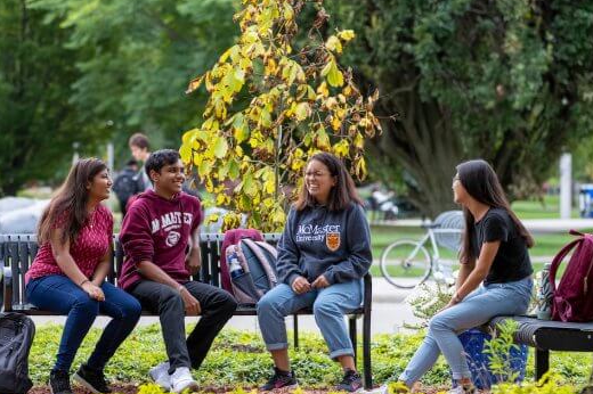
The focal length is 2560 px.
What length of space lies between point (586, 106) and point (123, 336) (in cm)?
3758

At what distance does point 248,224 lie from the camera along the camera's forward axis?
20.5m

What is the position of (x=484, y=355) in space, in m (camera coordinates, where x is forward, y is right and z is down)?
(15.84, 1.16, 0.98)

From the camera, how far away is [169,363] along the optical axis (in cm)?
1640

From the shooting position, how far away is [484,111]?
5348cm

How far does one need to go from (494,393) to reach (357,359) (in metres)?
5.63

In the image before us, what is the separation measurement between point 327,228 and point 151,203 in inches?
47.0

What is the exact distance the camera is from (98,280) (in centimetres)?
1647

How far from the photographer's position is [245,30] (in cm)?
2041

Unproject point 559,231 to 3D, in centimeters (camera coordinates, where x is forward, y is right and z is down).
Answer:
(7183, 736, 97)

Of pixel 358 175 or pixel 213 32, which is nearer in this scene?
pixel 358 175

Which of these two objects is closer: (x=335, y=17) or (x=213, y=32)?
(x=335, y=17)

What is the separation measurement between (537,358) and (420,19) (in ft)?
119

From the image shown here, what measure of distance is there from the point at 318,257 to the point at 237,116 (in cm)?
314

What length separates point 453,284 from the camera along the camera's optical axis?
19054mm

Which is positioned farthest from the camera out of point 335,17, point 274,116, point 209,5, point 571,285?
point 209,5

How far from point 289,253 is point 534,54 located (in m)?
33.6

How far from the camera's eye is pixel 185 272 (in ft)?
56.5

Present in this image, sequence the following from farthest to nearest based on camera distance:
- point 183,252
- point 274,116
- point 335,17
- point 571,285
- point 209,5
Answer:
point 209,5
point 335,17
point 274,116
point 183,252
point 571,285

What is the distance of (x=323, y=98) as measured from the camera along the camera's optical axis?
803 inches

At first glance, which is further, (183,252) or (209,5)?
(209,5)

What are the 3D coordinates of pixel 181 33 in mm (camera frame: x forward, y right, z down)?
(68093, -3045, -4347)

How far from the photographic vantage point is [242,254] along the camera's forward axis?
17.7 meters
